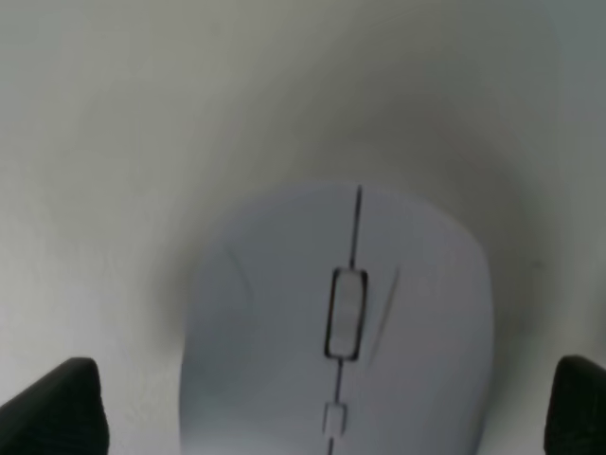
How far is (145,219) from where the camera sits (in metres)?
0.157

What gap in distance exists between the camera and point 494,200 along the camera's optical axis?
0.150 meters

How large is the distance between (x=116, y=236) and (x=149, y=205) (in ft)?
0.043

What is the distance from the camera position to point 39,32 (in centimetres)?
14.2

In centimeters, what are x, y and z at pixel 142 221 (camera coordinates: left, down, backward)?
(4.4, -0.2, -15.7)

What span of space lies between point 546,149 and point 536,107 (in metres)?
0.011

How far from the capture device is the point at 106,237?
0.158m

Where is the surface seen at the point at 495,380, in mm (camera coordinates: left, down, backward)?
(-55, 44, -169)

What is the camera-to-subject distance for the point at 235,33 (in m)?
0.140

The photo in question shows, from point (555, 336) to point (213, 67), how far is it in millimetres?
117

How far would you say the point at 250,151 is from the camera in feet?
0.491

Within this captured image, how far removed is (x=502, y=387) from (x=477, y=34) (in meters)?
0.098

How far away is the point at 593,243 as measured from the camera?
152mm

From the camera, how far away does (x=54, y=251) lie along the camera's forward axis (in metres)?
0.160

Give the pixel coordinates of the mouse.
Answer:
[341,322]
